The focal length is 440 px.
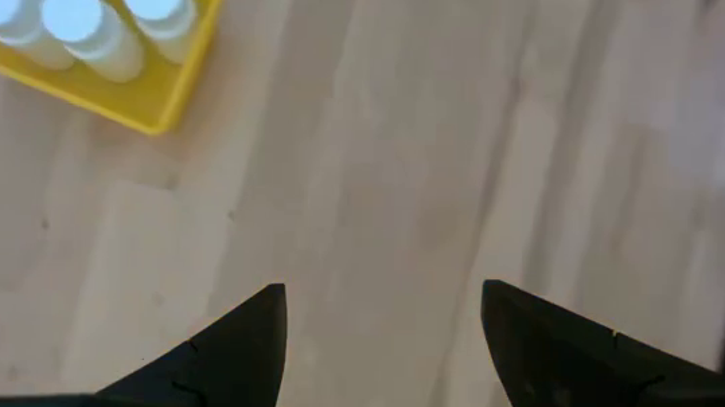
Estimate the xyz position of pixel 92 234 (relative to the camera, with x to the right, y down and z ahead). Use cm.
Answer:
(-20.6, 2.3, 31.8)

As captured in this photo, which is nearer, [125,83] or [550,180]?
[125,83]

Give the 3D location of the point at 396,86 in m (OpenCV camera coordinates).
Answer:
(0.026, -0.094, 0.357)

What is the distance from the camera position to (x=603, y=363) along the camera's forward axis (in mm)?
65

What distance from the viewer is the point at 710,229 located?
38.6cm

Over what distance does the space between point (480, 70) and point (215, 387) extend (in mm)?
355

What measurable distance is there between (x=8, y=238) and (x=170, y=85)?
0.548 feet

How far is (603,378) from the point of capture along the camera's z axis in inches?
2.53

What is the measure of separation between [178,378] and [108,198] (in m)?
0.312

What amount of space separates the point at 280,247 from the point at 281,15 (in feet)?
0.605

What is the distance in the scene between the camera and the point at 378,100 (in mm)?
354

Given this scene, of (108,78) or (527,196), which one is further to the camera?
(527,196)

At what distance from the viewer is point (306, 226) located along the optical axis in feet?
1.117

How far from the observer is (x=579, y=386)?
0.070 m

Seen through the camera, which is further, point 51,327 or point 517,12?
point 517,12

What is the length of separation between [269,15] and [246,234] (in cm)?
17.4

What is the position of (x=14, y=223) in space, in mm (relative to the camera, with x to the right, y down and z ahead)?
(-262, 15, 311)

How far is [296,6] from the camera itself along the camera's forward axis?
0.349 metres

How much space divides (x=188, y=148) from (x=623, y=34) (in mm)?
375

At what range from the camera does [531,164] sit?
36.8cm

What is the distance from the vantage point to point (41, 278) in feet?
1.021
